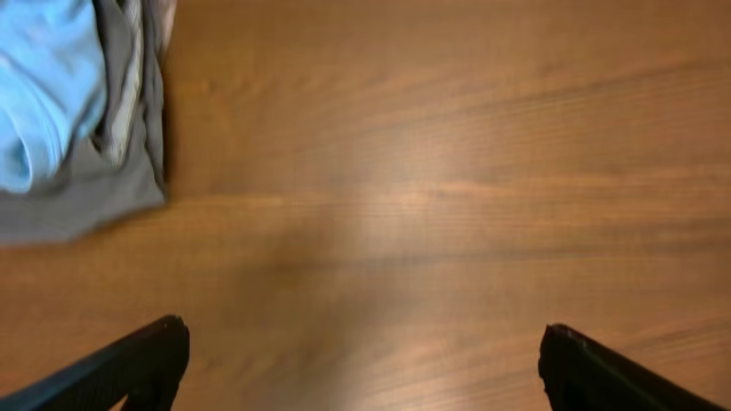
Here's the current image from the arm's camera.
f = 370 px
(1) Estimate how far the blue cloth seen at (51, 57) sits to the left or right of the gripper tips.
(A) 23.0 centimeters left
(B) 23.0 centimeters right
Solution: A
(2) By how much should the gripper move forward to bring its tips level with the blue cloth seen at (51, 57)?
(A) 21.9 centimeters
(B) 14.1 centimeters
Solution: A
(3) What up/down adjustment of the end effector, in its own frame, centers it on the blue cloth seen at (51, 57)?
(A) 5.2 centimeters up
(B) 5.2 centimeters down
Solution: A
